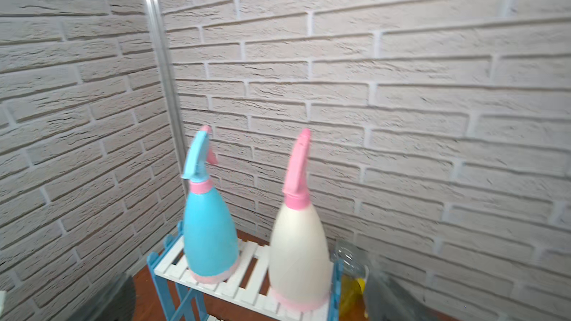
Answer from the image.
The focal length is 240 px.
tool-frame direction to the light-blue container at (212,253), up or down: Down.
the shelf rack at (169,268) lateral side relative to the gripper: Left.
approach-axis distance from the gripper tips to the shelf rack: 220mm.
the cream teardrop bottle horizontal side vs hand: Right.
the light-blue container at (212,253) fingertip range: 285mm.
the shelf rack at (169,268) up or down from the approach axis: Down.
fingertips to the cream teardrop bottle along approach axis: 156mm.
